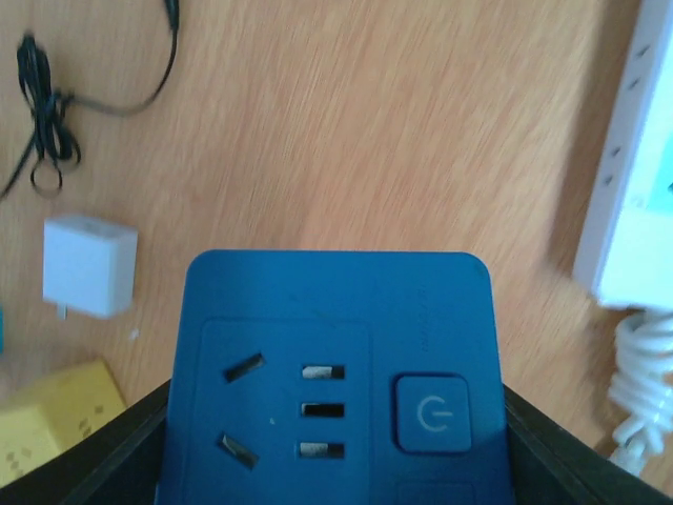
Seen from the camera, of the yellow cube at (x=53, y=416) and the power button at (x=432, y=413) the further one is the yellow cube.
The actual distance between the power button at (x=432, y=413) and the white charger at (x=89, y=266) is close to 239mm.
A string stretched from the point at (x=473, y=152) to the yellow cube at (x=53, y=416) would measure 287mm.
The distance from the camera to the white charger at (x=89, y=266) is 244mm.
The point at (x=111, y=337) has a depth from the camera of 289mm.
When the point at (x=309, y=467) and the point at (x=473, y=152) are compared by camera distance, the farther is the point at (x=473, y=152).
The segment joining the point at (x=163, y=94) and the point at (x=422, y=69) has a length of 148mm.
